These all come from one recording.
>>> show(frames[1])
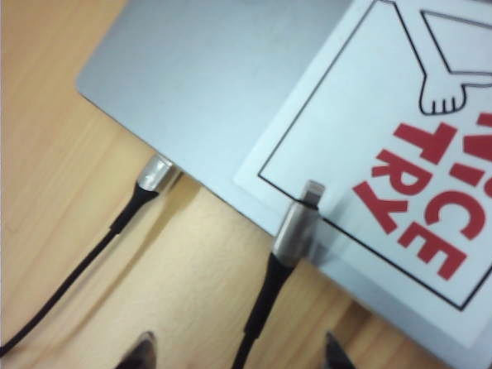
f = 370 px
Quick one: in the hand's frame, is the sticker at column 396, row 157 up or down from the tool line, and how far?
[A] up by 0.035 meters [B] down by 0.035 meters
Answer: A
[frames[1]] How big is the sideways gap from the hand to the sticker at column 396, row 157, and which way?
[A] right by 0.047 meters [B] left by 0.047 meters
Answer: A
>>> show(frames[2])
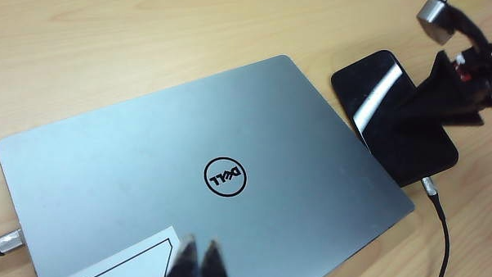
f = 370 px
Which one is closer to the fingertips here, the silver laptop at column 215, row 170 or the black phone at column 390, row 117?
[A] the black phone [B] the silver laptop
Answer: B
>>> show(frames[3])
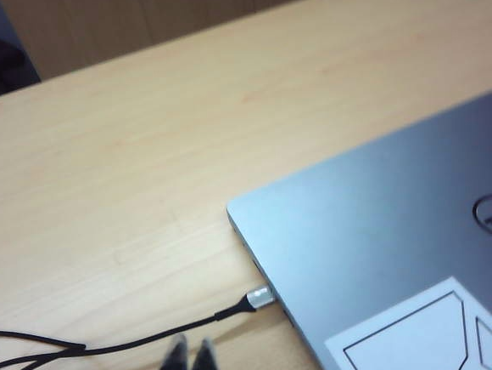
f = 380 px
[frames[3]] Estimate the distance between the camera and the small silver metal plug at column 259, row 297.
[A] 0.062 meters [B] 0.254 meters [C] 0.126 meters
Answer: B
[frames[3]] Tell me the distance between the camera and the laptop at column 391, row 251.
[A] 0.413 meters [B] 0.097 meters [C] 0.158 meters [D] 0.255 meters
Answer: D
